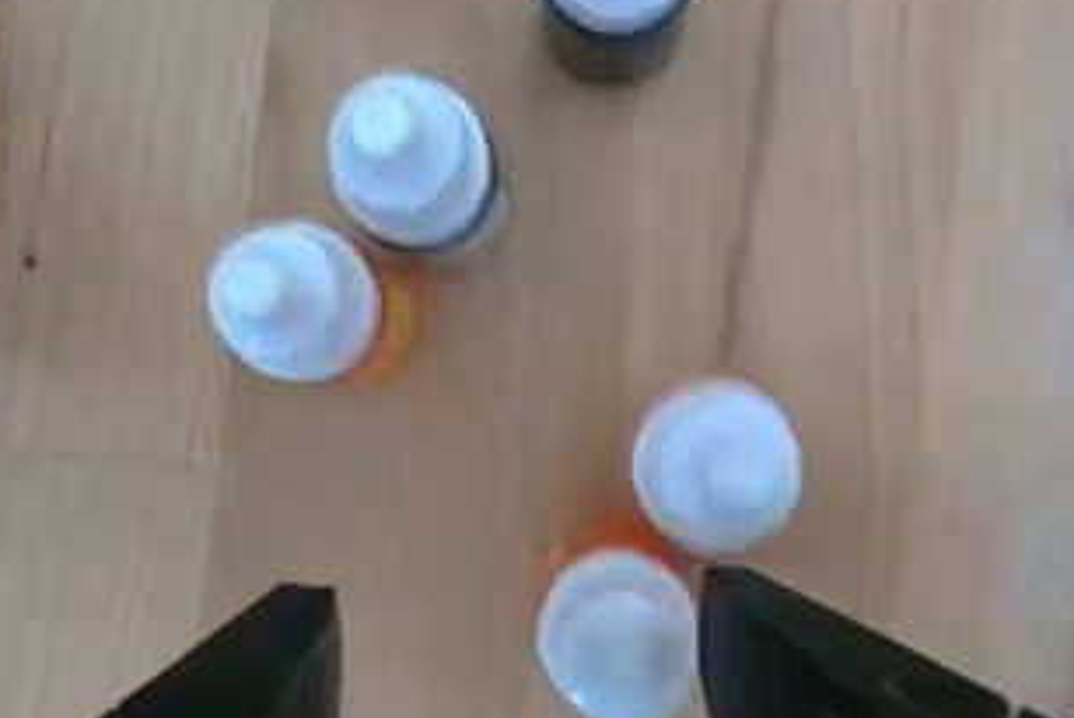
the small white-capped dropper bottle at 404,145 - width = 1.8 cm
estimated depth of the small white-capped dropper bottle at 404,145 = 11.4 cm
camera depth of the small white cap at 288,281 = 11.4 cm
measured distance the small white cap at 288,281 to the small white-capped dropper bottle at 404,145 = 1.8 cm
